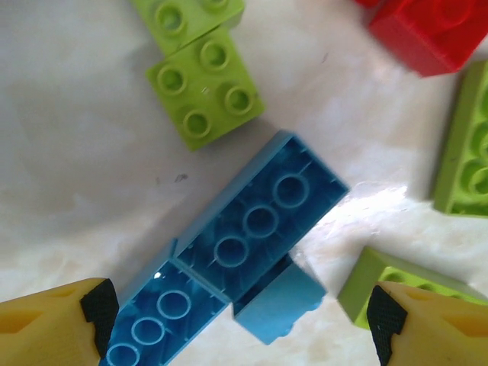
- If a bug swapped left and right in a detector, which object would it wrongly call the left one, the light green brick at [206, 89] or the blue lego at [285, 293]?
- The blue lego
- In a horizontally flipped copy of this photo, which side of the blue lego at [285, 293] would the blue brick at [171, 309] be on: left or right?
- Right
